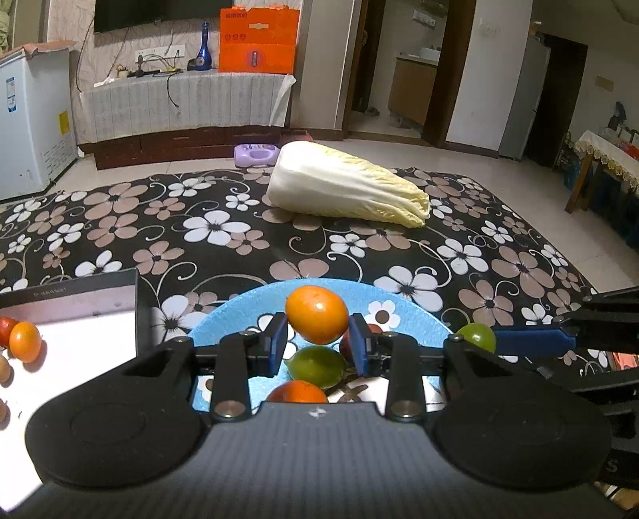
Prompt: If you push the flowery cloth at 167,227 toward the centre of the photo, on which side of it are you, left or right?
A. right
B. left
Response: B.

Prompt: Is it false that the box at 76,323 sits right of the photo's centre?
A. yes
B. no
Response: A.

